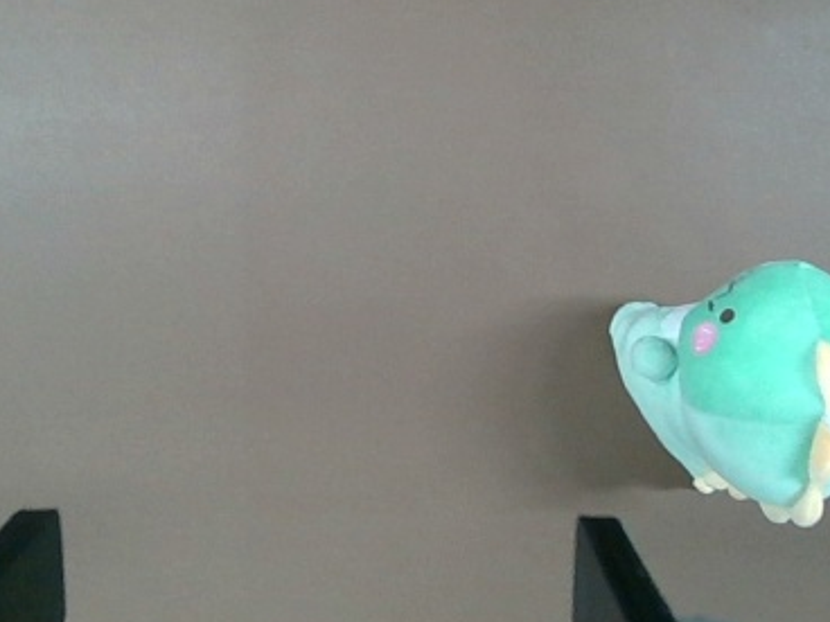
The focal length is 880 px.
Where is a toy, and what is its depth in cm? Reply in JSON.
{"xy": [763, 384], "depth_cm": 42.3}
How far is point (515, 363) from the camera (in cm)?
60.3
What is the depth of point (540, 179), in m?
0.602
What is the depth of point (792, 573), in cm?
59.7
